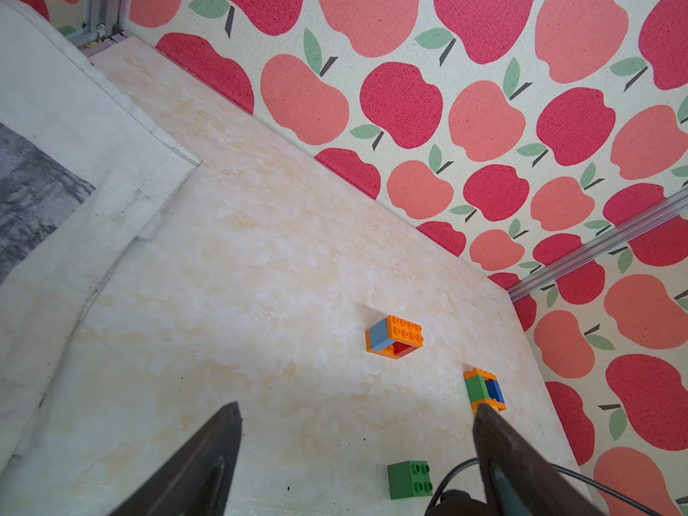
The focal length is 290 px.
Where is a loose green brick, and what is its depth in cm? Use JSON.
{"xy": [410, 480], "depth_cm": 33.1}
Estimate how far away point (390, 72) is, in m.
0.540
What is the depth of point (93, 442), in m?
0.218
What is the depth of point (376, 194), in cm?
72.4
